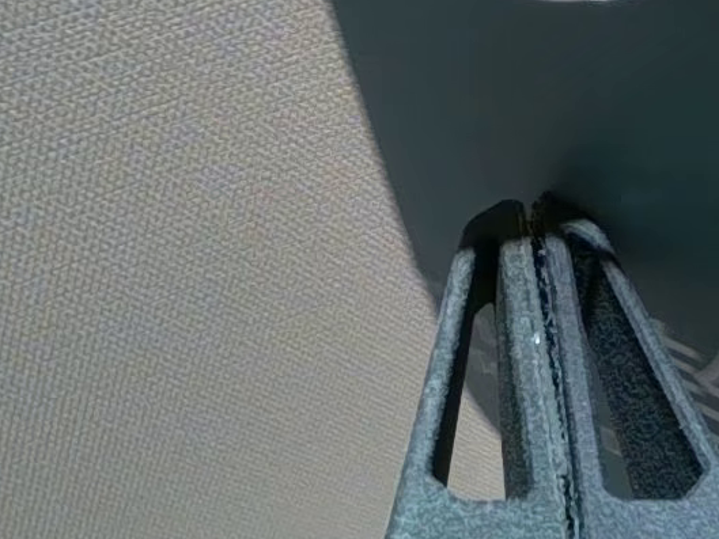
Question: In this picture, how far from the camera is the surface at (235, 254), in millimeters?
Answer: Its depth is about 198 millimeters.

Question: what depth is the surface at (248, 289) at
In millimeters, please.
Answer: It's 204 millimeters away.

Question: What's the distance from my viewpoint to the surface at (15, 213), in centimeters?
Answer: Somewhere near 17.8 centimeters.

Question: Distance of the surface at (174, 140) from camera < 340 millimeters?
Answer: yes

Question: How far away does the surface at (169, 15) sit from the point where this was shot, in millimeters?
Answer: 167 millimeters from the camera.

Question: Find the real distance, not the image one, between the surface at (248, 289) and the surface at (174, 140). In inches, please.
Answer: approx 1.6 inches

